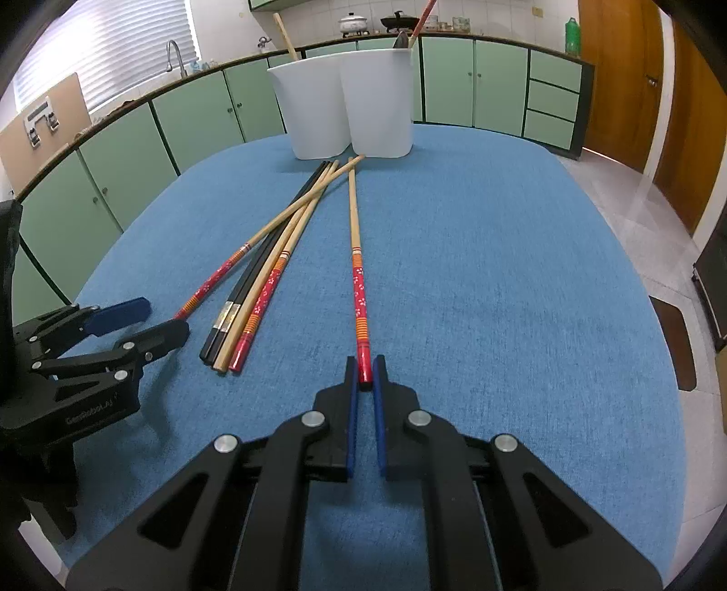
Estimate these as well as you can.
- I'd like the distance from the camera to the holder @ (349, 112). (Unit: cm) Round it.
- Maybe 24 cm.
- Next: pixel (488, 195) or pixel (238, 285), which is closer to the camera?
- I'd say pixel (238, 285).
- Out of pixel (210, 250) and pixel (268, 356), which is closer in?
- Pretty sure it's pixel (268, 356).
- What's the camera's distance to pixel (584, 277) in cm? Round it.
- I'd estimate 15 cm.
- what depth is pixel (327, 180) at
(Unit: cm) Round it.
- About 24 cm.
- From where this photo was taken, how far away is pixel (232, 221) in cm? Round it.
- Maybe 23 cm.
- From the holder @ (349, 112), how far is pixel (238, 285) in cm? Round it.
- 21 cm or so.
